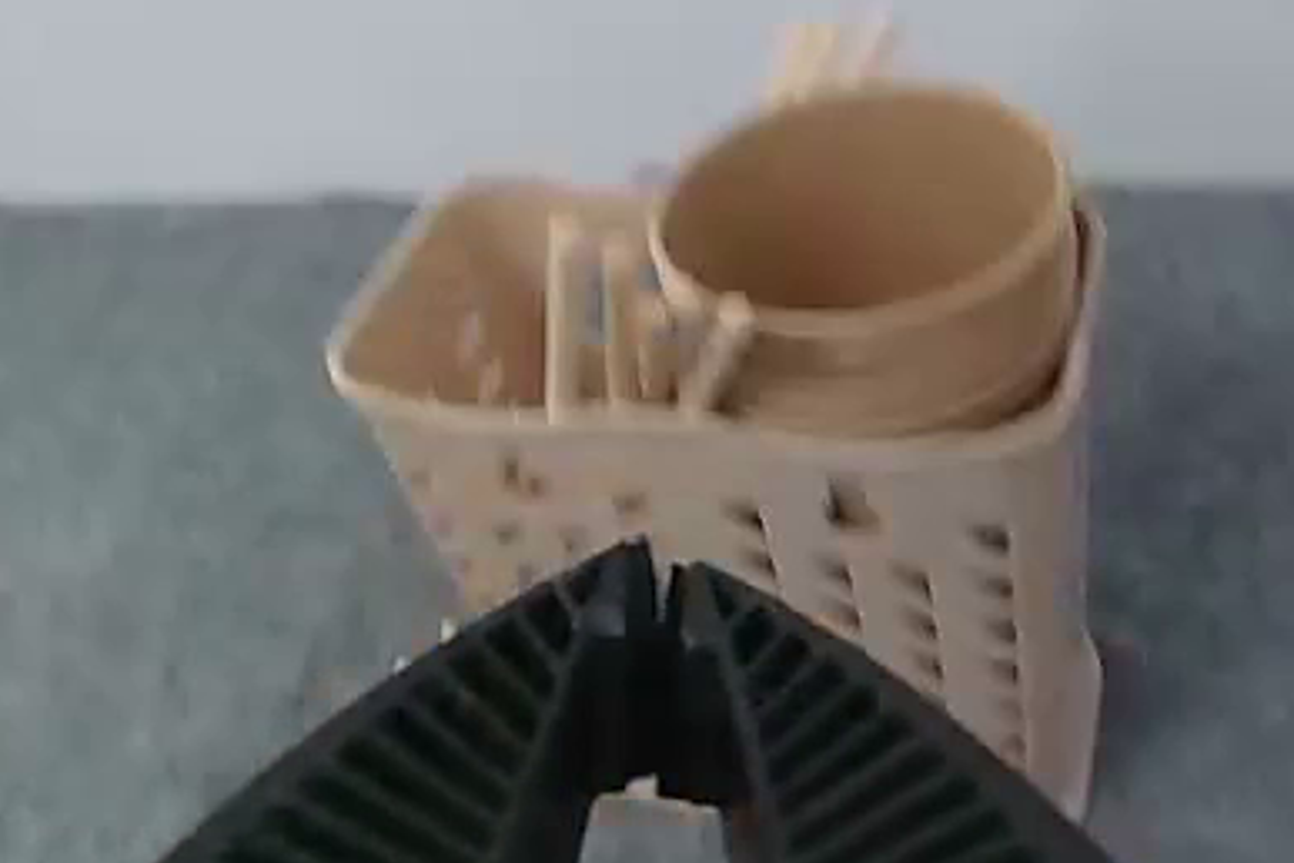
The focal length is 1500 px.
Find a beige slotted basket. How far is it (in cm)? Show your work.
Pixel: (937, 550)
Edges: (400, 479), (1085, 508)
Apparent size = sqrt((1085 - 400)^2 + (508 - 479)^2) = 686 px
Actual size ≈ 14.3 cm
Distance = focal length * actual size / apparent size = 1500 * 14.3 / 686 = 31.3 cm
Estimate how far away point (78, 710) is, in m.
0.447
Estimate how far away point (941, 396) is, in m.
0.267
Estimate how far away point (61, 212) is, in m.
0.644
